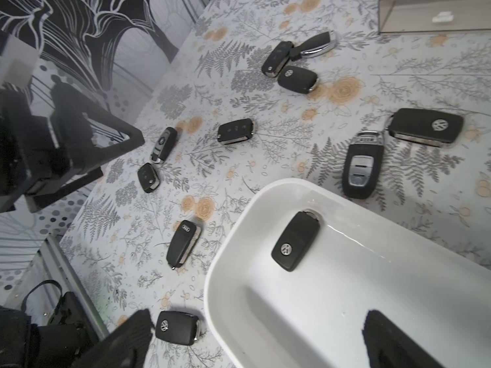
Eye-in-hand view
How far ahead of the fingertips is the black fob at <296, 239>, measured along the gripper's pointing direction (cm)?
14.2 cm forward.
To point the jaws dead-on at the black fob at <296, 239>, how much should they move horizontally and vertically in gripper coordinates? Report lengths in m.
It's 0.043 m right and 0.065 m down in the gripper's frame.
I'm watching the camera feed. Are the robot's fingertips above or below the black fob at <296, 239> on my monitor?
The robot's fingertips appear below the black fob at <296, 239> in the image.
